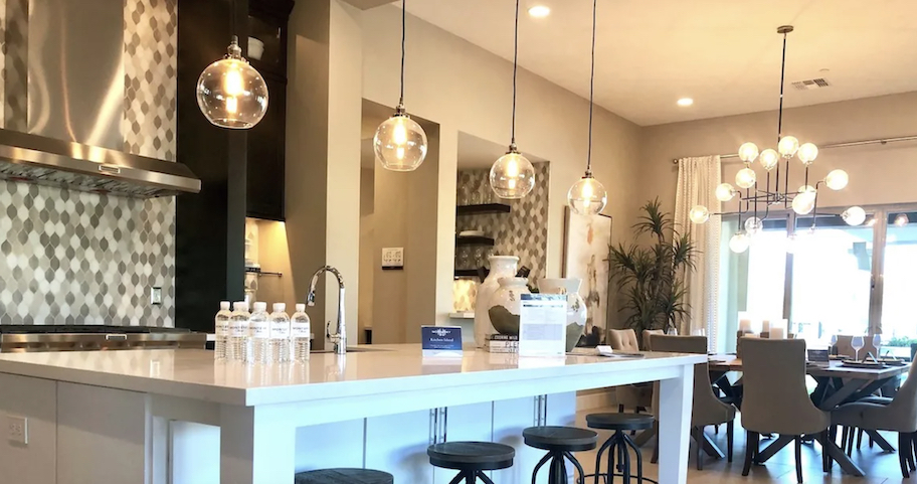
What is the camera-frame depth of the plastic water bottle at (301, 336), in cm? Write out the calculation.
Edge pixels: (300, 303), (300, 361)
Physical size parallel to the image plane ≈ 18.1 cm
Apparent size = 361 - 303 = 58 px
Focal length ≈ 730 px
Distance = focal length · physical size / apparent size = 730 · 18.1 / 58 = 227.8 cm
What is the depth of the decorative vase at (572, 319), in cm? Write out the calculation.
Edge pixels: (541, 279), (572, 350)
Physical size parallel to the image plane ≈ 34.8 cm
Apparent size = √((572 - 541)² + (350 - 279)²) = 77 px
Distance = focal length · physical size / apparent size = 730 · 34.8 / 77 = 329.9 cm
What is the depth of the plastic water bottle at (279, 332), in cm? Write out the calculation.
Edge pixels: (279, 302), (279, 362)
Physical size parallel to the image plane ≈ 17.6 cm
Apparent size = 362 - 302 = 60 px
Distance = focal length · physical size / apparent size = 730 · 17.6 / 60 = 214.1 cm
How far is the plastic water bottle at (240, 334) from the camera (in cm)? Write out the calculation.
Edge pixels: (240, 301), (237, 360)
Physical size parallel to the image plane ≈ 17.7 cm
Apparent size = √((240 - 237)² + (360 - 301)²) = 59 px
Distance = focal length · physical size / apparent size = 730 · 17.7 / 59 = 219.0 cm
